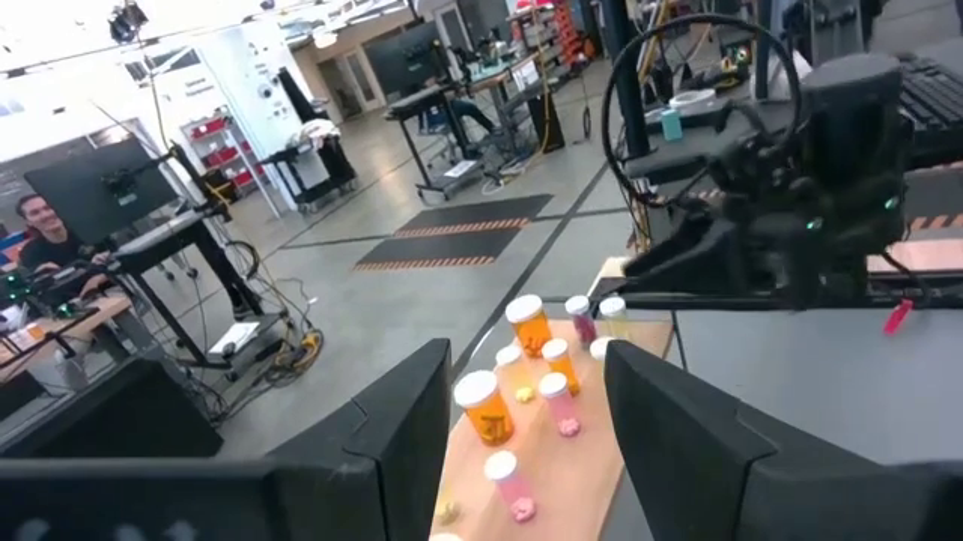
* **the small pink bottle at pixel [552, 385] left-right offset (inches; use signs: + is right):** 2
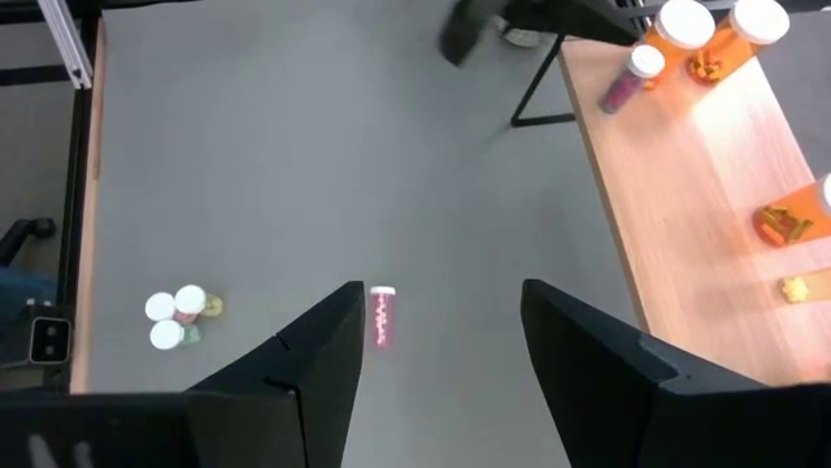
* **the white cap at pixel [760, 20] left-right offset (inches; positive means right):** 11
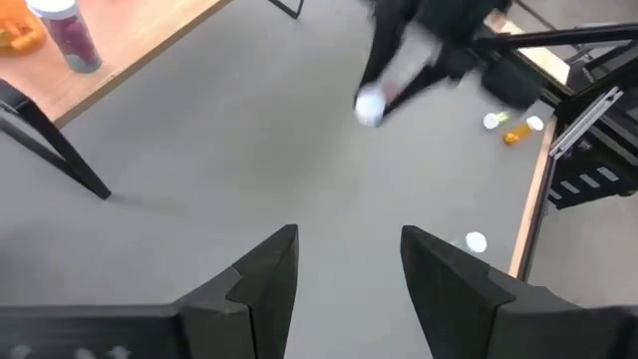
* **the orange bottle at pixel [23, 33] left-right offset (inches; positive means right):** -9
